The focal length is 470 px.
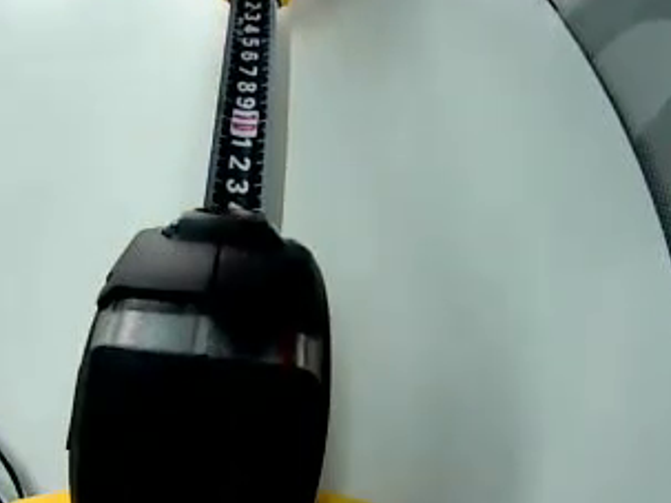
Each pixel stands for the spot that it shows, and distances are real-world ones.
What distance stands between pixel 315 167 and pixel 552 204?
12.6cm

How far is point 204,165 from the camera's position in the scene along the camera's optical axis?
0.190 metres

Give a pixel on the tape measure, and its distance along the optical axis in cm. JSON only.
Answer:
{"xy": [198, 386], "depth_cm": 6.7}

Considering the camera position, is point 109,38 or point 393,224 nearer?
point 393,224

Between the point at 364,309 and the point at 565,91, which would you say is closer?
the point at 364,309

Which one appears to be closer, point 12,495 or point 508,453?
point 12,495

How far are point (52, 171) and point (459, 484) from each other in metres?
0.207

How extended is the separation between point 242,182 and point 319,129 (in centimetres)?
5.4

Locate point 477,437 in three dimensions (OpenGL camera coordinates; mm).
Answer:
(56, -66, -160)

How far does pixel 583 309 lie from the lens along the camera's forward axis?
0.653 ft

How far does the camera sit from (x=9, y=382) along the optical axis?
0.425 feet

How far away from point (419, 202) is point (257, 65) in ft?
0.320

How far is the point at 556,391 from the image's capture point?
17.7 cm

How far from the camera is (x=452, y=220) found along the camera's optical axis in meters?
0.203

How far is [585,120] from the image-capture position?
0.273 metres

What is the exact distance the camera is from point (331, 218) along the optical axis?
19.0 cm

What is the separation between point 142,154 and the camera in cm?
18.7

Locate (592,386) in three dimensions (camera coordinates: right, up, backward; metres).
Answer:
(0.120, -0.056, -0.182)
